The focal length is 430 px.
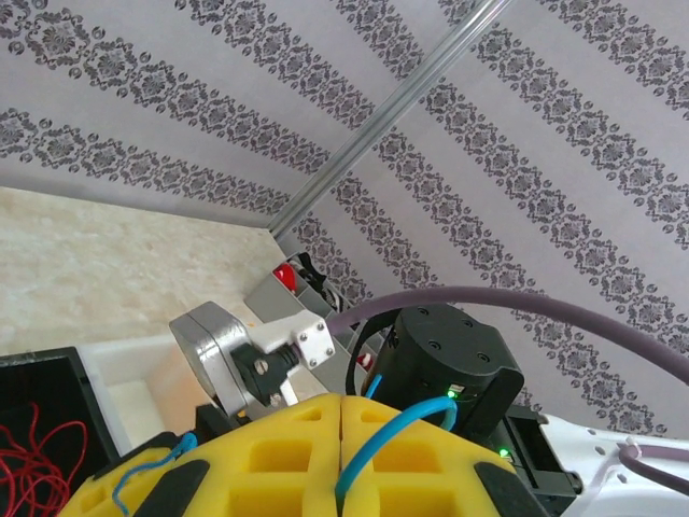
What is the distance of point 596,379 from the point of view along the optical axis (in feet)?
2.322

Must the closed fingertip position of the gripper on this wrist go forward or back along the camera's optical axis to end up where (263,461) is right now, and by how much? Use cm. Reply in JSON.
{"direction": "back", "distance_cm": 2.1}

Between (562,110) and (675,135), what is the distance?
0.173 metres

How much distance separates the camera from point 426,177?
2.834 ft

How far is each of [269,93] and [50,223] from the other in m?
0.374

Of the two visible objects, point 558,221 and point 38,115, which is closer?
point 38,115

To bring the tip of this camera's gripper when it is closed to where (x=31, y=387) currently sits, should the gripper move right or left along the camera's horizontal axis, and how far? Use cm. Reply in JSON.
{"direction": "left", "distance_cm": 25.9}

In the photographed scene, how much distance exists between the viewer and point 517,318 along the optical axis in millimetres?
773

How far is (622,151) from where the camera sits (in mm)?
701

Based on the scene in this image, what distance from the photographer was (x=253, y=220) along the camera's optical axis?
37.72 inches

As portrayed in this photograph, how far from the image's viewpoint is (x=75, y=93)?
0.505 metres

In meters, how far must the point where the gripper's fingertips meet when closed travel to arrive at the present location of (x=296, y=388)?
0.616

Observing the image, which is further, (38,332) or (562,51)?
(562,51)

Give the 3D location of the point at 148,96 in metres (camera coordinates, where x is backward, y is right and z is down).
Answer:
(-0.565, -0.254, -0.222)

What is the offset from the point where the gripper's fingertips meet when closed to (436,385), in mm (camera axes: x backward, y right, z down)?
(-104, 46, 23)

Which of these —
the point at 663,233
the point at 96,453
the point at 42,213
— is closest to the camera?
the point at 96,453

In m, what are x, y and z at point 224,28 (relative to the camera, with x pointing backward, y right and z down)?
(-0.552, -0.148, -0.307)

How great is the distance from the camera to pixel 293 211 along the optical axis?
99.5 centimetres

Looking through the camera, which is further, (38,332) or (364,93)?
(364,93)

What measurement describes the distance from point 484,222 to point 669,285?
305 millimetres

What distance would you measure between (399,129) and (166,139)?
1.564ft

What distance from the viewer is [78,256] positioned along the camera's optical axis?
54.0 centimetres

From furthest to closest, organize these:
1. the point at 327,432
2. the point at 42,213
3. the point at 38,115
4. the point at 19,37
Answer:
the point at 42,213 → the point at 38,115 → the point at 19,37 → the point at 327,432

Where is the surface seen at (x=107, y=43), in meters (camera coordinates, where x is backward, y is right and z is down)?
(-0.481, -0.265, -0.251)

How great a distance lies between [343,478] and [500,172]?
32.34 inches

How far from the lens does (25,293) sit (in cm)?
45.4

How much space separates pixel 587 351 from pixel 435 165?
1.440 feet
